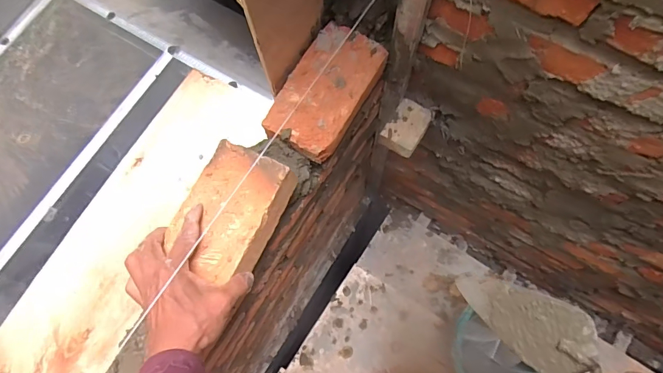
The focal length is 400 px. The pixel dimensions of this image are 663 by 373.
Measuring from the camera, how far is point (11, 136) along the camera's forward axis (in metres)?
1.209

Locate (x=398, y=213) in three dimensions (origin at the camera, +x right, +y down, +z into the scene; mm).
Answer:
(205, 83, 1236)

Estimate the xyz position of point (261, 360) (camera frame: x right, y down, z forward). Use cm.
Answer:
(-19.3, 47.8, 111.0)

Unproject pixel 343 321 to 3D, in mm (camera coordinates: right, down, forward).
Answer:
(35, 377, 1128)

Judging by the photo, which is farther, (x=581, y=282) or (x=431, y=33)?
(x=581, y=282)

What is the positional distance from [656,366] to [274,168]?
1271mm

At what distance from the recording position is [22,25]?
1.313 metres

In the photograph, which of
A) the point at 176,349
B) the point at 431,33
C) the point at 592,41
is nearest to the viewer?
the point at 176,349

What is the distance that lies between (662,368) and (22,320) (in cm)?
170.8

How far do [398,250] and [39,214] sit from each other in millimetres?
1033

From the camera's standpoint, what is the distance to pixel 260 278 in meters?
0.621

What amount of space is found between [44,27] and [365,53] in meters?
1.259

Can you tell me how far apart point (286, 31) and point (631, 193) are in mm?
534

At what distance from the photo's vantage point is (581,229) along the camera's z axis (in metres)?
0.759

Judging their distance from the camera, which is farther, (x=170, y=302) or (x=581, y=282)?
(x=581, y=282)

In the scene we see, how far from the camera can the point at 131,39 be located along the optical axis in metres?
1.281

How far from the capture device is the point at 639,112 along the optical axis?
451mm

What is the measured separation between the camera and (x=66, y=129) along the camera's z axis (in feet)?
3.927

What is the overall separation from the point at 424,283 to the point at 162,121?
2.979 ft

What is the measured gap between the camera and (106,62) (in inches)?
49.53

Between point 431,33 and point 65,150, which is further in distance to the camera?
point 65,150

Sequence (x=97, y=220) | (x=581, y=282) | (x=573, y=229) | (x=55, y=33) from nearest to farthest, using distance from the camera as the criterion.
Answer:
(x=573, y=229), (x=581, y=282), (x=97, y=220), (x=55, y=33)

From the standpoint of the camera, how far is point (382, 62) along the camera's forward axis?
56.0 cm
